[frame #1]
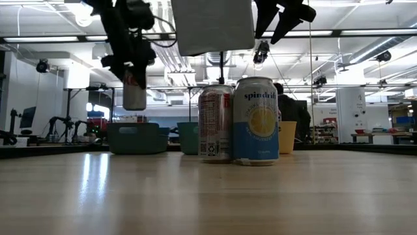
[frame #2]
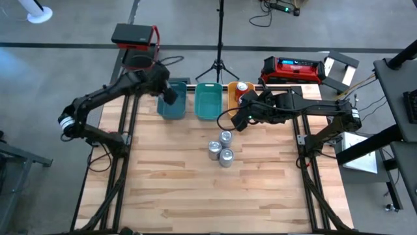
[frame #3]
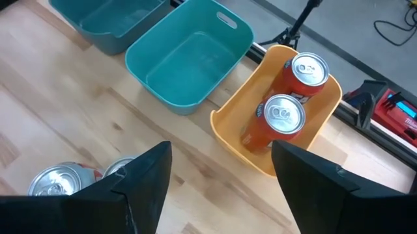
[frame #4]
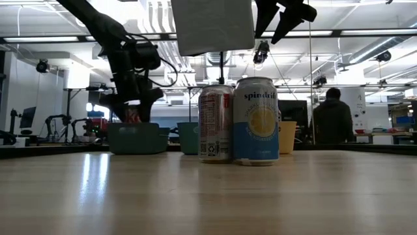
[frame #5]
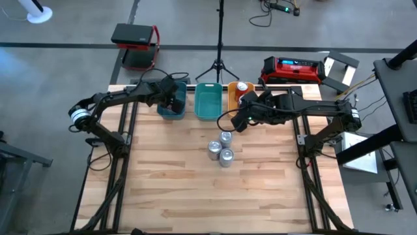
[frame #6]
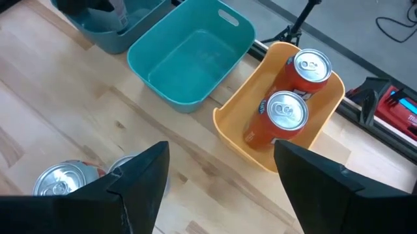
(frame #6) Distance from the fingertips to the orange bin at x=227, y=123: 280 mm.
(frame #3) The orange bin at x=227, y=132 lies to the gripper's right.
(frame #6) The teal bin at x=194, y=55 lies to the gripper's left.
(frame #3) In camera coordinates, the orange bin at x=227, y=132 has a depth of 384 mm.
